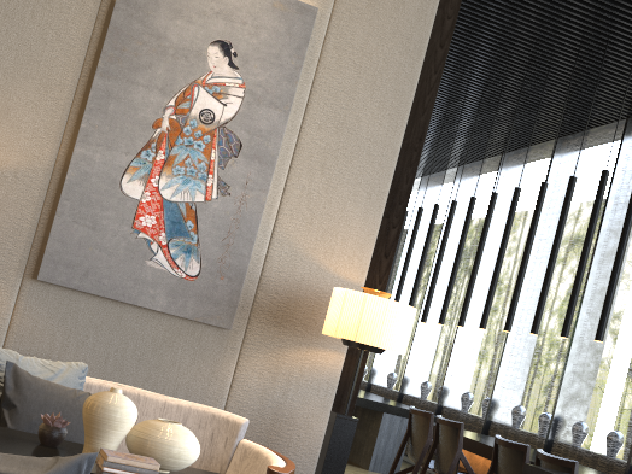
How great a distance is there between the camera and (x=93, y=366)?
4662 millimetres

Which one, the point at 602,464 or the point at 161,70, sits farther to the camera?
the point at 602,464

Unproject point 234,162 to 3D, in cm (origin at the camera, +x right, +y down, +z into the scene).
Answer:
(-35, -33, 480)

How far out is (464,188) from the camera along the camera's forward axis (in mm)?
14129

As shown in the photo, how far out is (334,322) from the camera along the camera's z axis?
14.8 feet

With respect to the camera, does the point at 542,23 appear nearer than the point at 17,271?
No

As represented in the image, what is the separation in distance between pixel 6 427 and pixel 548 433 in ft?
22.0

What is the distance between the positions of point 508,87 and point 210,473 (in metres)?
7.15

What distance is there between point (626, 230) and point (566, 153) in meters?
4.40

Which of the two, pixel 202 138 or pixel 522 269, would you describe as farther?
pixel 522 269

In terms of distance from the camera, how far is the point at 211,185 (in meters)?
4.77

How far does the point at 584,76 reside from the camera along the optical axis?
925 centimetres

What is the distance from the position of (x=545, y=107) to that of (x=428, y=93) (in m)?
5.75

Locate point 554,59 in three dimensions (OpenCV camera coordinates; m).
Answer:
(2.03, -1.51, 9.08)

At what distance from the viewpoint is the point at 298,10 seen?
490 cm

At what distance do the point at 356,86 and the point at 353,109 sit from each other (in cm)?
11

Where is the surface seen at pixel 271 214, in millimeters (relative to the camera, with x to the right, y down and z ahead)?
(-194, -101, 4870)

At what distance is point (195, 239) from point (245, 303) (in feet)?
1.18

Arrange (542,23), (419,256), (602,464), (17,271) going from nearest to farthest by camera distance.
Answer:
(17,271), (542,23), (602,464), (419,256)

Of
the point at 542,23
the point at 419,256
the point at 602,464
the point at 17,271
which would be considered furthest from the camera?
the point at 419,256

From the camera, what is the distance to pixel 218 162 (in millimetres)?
4787

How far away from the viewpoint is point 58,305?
4.64 meters

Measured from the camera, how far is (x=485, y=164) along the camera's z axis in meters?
13.6
